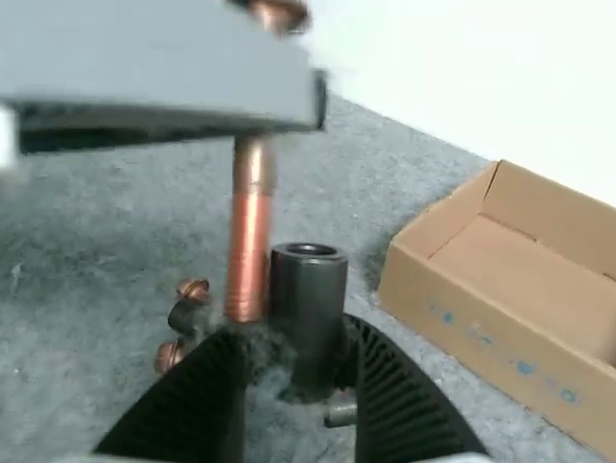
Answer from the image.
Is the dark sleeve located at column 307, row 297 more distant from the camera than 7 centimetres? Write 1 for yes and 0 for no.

1

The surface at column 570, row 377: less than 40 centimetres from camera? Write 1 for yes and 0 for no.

1

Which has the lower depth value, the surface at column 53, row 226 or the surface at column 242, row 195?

I'd say the surface at column 242, row 195.

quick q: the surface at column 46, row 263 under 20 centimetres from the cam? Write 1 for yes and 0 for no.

0

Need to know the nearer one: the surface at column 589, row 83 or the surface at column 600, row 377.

Pretty sure it's the surface at column 600, row 377.

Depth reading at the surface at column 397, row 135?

The camera is 51.5 centimetres from the surface at column 397, row 135.

